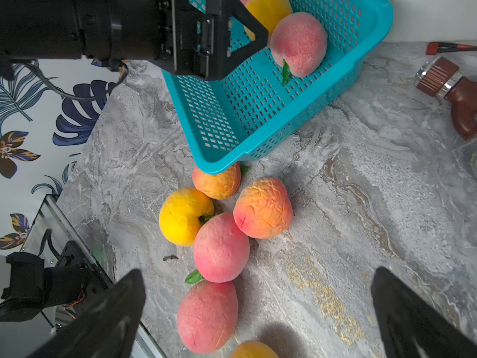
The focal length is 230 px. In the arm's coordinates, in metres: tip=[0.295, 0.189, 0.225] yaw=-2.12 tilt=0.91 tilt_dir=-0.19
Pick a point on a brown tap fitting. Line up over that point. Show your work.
Brown tap fitting: at (441, 82)
Spot straight below the gripper: (336, 259)
Offset right in the picture ~ 0.133 m
Offset up in the picture ~ 0.169 m
Picture right, in the arm's axes = (cos(yaw), sin(yaw)) = (cos(-2.12), sin(-2.12)) = (-0.522, -0.853)
Picture up, in the arm's axes = (-sin(yaw), cos(yaw)) = (0.853, -0.522)
Move = offset right * picture right + offset up * picture up = 0.133 * (-0.522, -0.853) + 0.169 * (0.853, -0.522) = (0.075, -0.202) m
Target = tip + move = (0.295, 0.189) + (0.075, -0.202) = (0.370, -0.013) m
Length of the move = sqrt(0.075**2 + (-0.202)**2) = 0.215 m
Lined up to begin with (within 0.02 m)? 0.215 >= 0.02, so no
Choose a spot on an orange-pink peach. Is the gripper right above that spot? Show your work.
Orange-pink peach: at (262, 210)
Spot straight below the gripper: (336, 259)
Offset right in the picture ~ -0.070 m
Offset up in the picture ~ 0.050 m
Picture right, in the arm's axes = (cos(yaw), sin(yaw)) = (cos(-2.12), sin(-2.12)) = (-0.522, -0.853)
Picture up, in the arm's axes = (-sin(yaw), cos(yaw)) = (0.853, -0.522)
Move = offset right * picture right + offset up * picture up = -0.070 * (-0.522, -0.853) + 0.050 * (0.853, -0.522) = (0.079, 0.034) m
Target = tip + move = (0.295, 0.189) + (0.079, 0.034) = (0.374, 0.223) m
Length of the move = sqrt(0.079**2 + 0.034**2) = 0.086 m
Lined up (within 0.02 m)? 0.086 >= 0.02, so no
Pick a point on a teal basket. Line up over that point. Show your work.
Teal basket: at (239, 113)
Spot straight below the gripper: (336, 259)
Offset right in the picture ~ -0.140 m
Offset up in the picture ~ 0.214 m
Picture right, in the arm's axes = (cos(yaw), sin(yaw)) = (cos(-2.12), sin(-2.12)) = (-0.522, -0.853)
Picture up, in the arm's axes = (-sin(yaw), cos(yaw)) = (0.853, -0.522)
Move = offset right * picture right + offset up * picture up = -0.140 * (-0.522, -0.853) + 0.214 * (0.853, -0.522) = (0.256, 0.008) m
Target = tip + move = (0.295, 0.189) + (0.256, 0.008) = (0.551, 0.197) m
Length of the move = sqrt(0.256**2 + 0.008**2) = 0.256 m
Lined up to begin with (within 0.02 m)? 0.256 >= 0.02, so no
